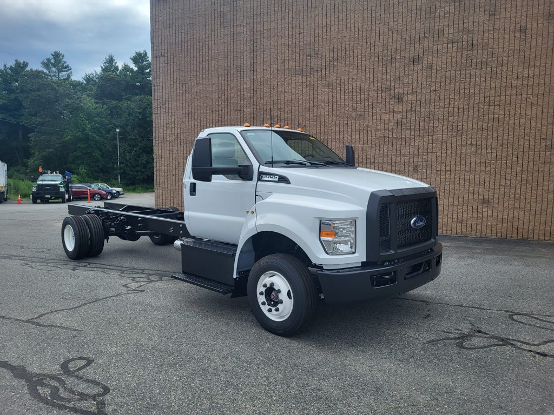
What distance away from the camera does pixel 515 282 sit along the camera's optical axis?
668cm

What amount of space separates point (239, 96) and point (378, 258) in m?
10.7

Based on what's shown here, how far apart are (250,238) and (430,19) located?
9.32 meters

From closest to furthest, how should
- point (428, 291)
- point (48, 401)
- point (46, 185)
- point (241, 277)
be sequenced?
1. point (48, 401)
2. point (241, 277)
3. point (428, 291)
4. point (46, 185)

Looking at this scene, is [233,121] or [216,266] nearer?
[216,266]

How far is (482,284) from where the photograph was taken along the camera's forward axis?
21.6 feet

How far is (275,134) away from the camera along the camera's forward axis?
566 cm

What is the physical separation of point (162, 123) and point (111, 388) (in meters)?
12.6

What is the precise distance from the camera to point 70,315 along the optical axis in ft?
16.8

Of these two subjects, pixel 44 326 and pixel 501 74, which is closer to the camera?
pixel 44 326

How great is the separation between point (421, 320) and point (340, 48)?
366 inches

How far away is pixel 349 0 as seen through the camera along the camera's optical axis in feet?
39.1

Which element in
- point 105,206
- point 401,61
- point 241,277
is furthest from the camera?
point 401,61

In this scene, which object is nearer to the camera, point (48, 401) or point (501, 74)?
point (48, 401)

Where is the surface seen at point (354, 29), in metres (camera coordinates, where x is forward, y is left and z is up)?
(11.95, -2.19, 5.00)

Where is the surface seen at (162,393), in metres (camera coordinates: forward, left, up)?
(3.30, 0.89, -1.45)

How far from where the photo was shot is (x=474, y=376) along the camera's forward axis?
11.8ft

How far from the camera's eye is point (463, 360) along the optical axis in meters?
3.89

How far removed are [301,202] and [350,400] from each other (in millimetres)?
1917

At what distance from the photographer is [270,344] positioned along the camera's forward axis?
4.27 metres

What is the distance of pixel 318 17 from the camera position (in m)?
12.4

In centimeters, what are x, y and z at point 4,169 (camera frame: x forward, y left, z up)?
(2972, 1912, 267)

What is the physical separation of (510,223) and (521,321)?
21.7 ft
